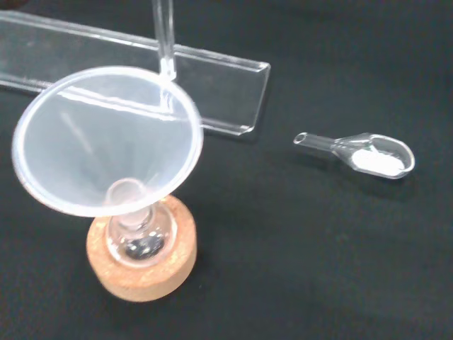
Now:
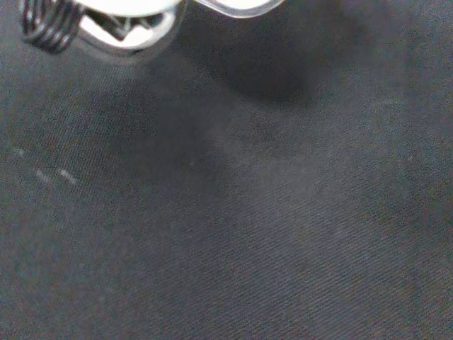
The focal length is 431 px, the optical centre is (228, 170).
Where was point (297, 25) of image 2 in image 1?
[418, 174]
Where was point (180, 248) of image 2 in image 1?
[391, 257]
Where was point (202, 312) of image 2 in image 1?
[402, 276]
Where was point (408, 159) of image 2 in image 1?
out of view
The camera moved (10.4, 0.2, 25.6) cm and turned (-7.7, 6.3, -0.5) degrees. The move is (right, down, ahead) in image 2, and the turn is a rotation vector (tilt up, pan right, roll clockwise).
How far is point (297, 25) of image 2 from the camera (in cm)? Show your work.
Same point in image 1: (418, 174)
Lens distortion: small
With the camera's turn undone = (418, 174) rotated by (7.7, -6.3, 0.5) degrees = (365, 118)
Disparity in y = 118 - 25 = 93 px
Pixels from centre = 118 - 170 = -52 px
Depth = (focal length * move down - pixels from centre * move ahead) / disparity = (431 * 0.2 - (-52) * 25.6) / 93 = (86.2 - (-1331.2)) / 93 = 1417.4 / 93 = 15.2 cm
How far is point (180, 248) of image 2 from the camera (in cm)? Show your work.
Same point in image 1: (391, 257)
Lens distortion: small
With the camera's turn undone = (391, 257) rotated by (7.7, -6.3, 0.5) degrees = (336, 197)
Disparity in x = 336 - 180 = 156 px
Pixels from centre = 336 - 228 = 108 px
Depth = (focal length * move right - pixels from centre * move ahead) / disparity = (431 * 10.4 - 108 * 25.6) / 156 = (4482.4 - 2764.8) / 156 = 1717.6 / 156 = 11.0 cm
